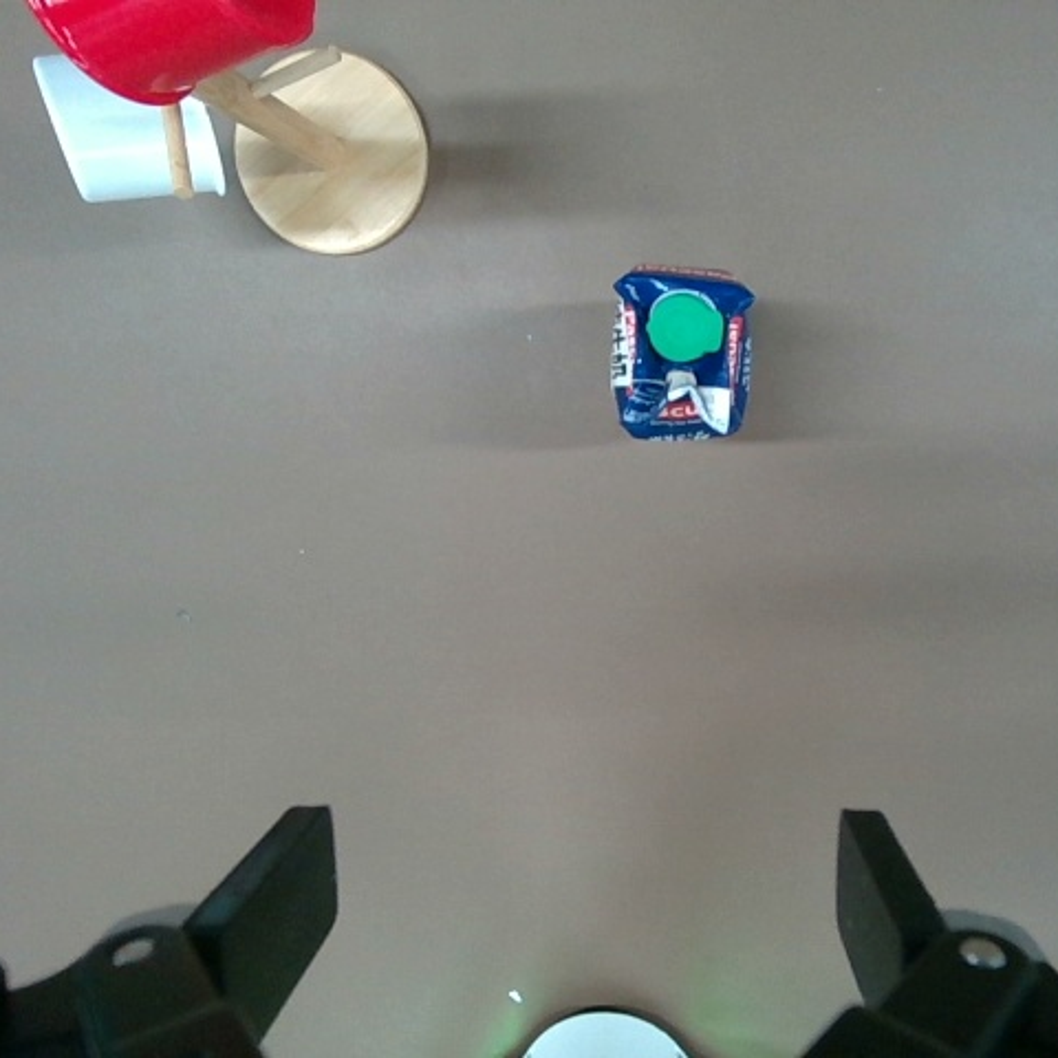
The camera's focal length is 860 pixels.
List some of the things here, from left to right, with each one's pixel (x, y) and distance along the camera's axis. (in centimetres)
- white mug: [115, 148]; 38.8 cm
- blue snack package: [682, 340]; 40.1 cm

